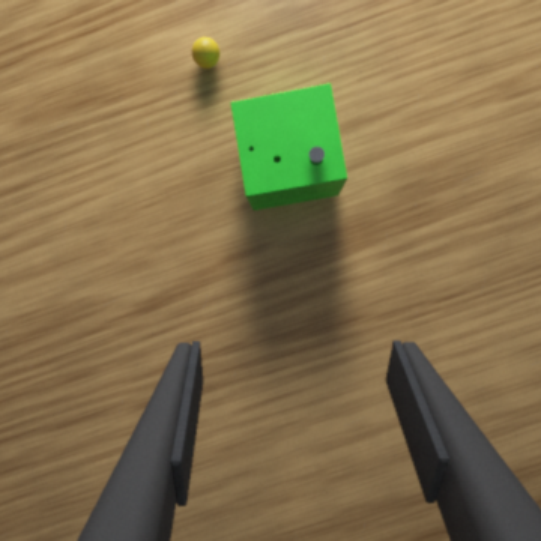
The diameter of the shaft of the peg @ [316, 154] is 1.2 centimeters.
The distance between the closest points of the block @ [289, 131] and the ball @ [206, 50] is 6.4 centimeters.
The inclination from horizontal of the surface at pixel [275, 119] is 0°.
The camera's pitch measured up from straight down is 3°.
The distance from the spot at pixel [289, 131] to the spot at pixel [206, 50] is 12.8 centimeters.
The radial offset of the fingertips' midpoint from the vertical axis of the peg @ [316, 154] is 12.2 centimeters.
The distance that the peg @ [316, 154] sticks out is 1.1 centimeters.
